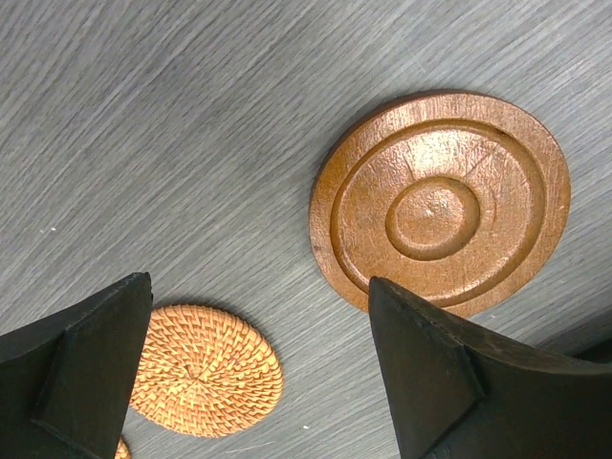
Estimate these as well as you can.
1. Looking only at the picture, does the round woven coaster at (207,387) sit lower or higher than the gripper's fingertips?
lower
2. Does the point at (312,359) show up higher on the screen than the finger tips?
no
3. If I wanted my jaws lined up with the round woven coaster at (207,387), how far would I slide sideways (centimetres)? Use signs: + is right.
-3.1
